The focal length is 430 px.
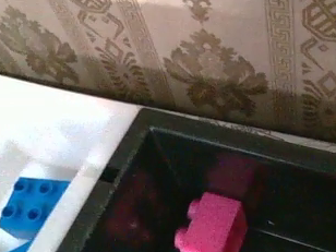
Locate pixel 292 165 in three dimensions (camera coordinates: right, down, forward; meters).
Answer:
(0.047, 0.015, 0.155)

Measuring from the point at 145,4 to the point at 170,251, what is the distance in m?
0.135

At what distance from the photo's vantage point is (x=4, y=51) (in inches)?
14.06

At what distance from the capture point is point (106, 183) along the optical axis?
170mm

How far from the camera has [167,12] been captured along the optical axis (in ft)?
0.789

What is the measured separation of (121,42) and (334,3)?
0.453 feet

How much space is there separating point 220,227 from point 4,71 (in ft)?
0.873

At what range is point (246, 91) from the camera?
0.264 m

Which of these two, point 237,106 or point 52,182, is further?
point 237,106

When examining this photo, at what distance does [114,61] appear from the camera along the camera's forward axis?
11.84 inches

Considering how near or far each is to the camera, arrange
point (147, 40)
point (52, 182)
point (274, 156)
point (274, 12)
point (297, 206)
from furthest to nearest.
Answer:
point (147, 40), point (52, 182), point (274, 12), point (297, 206), point (274, 156)

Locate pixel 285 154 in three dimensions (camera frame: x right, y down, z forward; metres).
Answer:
(0.044, 0.011, 0.157)

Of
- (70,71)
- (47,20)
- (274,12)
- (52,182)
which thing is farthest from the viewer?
(70,71)

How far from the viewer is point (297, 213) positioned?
0.602 feet

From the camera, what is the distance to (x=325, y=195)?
0.160m

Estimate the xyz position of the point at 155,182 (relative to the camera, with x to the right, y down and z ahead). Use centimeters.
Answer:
(-0.5, 2.5, 19.1)

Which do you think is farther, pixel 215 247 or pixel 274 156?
pixel 215 247

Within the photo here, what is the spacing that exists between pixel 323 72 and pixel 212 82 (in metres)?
0.073

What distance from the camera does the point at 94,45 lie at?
0.970 ft

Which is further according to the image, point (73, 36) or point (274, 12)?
point (73, 36)

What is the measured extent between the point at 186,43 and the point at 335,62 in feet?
0.283

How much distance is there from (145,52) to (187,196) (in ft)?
0.346

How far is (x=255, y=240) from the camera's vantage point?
21.5 cm
